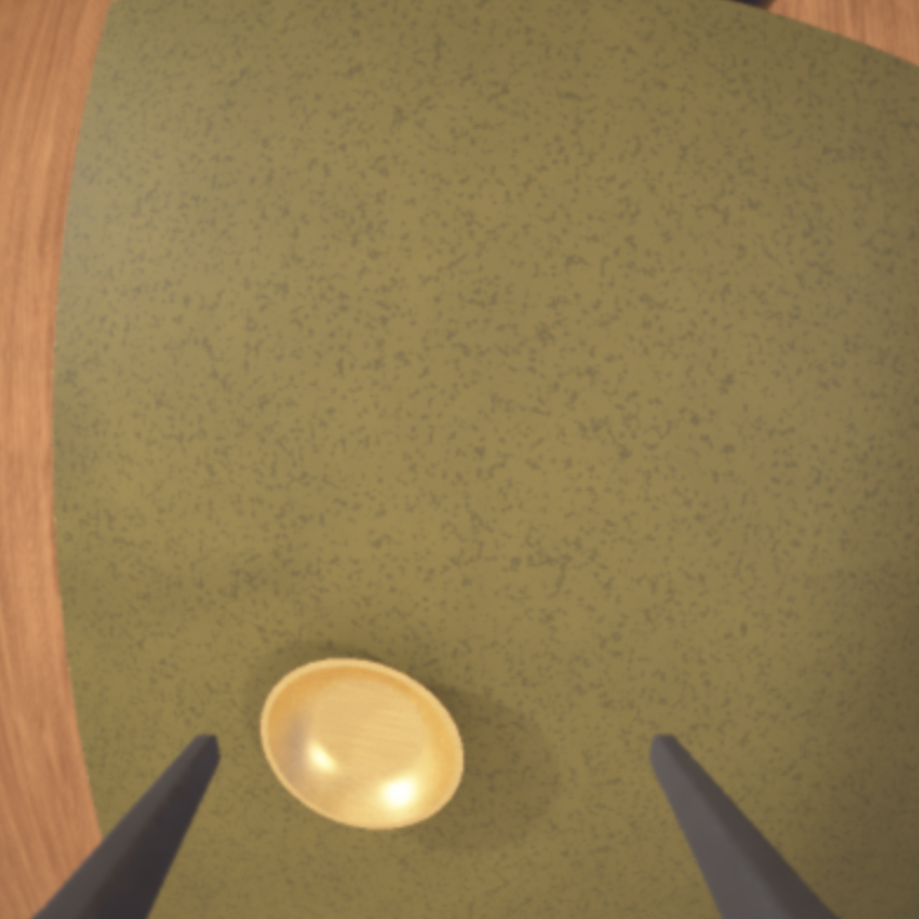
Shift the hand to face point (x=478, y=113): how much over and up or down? 1.7 centimetres right; 16.9 centimetres up
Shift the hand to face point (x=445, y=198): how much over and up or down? 0.4 centimetres right; 13.4 centimetres up
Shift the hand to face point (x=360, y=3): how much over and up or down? 3.0 centimetres left; 22.7 centimetres up
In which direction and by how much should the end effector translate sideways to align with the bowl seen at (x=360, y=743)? 3.4 centimetres left
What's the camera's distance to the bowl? 27.7 centimetres
